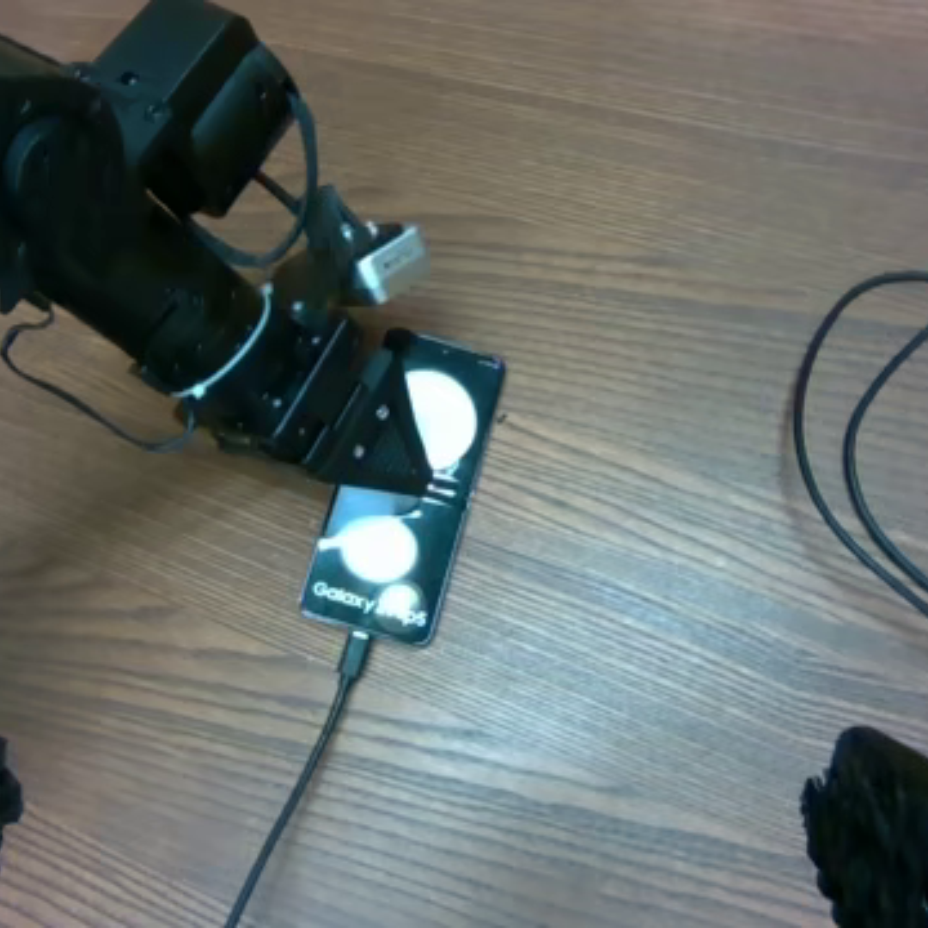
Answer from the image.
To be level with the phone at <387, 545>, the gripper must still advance 31 centimeters.
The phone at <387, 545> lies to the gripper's left.
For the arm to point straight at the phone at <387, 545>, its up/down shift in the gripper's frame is 15 centimeters down.
